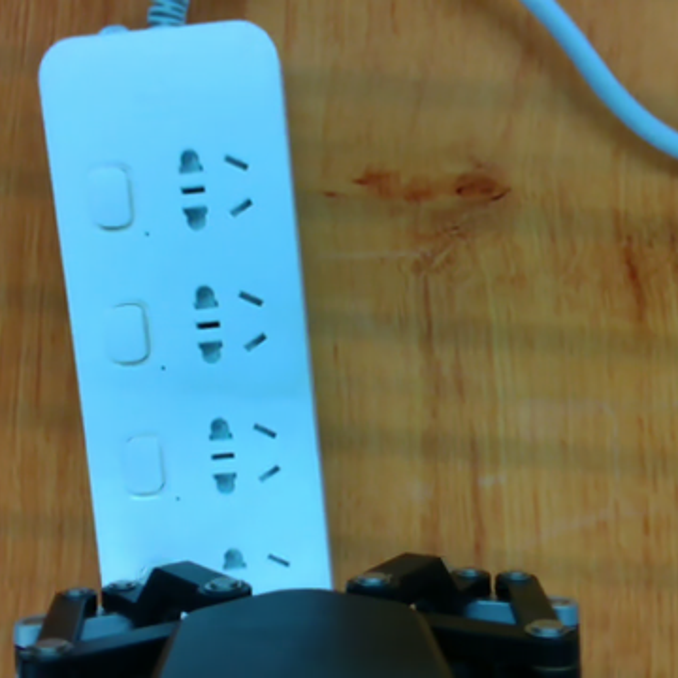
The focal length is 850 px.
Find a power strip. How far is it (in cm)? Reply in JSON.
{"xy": [166, 95], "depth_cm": 26.2}
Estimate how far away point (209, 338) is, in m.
0.267
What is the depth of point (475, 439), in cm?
29.8
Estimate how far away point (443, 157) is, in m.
0.289
